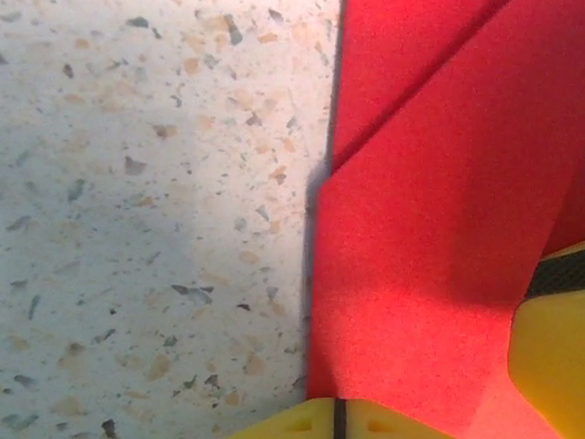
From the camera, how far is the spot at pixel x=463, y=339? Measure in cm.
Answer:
10.0 centimeters
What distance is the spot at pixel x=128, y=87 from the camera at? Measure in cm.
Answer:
7.8 centimeters
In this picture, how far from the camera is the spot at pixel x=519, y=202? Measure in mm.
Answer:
101 millimeters
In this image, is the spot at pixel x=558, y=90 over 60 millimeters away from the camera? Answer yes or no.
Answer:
Yes
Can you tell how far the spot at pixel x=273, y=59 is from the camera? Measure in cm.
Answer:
8.6 centimeters
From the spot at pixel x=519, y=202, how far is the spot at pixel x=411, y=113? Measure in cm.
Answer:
3.2 centimeters
